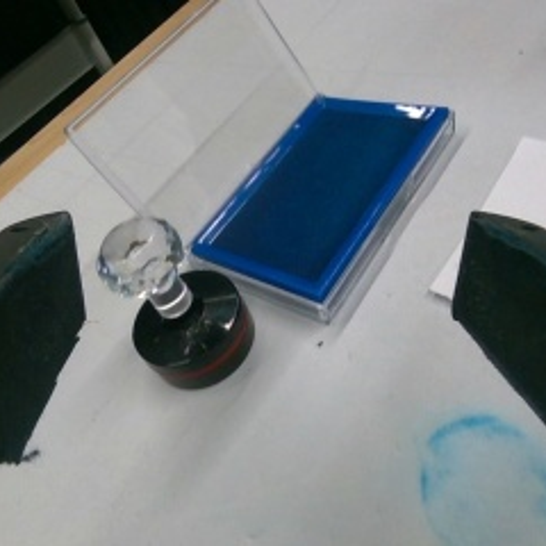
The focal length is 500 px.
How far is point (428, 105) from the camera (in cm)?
26.6
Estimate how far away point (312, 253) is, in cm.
23.0
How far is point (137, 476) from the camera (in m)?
0.205
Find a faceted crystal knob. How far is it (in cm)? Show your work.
Location: (142, 251)
Edge pixels: (134, 296), (171, 226)
Size in pixels = sqrt((171 - 134)^2 + (296 - 226)^2) = 79 px
Actual size ≈ 3.0 cm
Distance = focal length * actual size / size in pixels = 500 * 3.0 / 79 = 19.0 cm
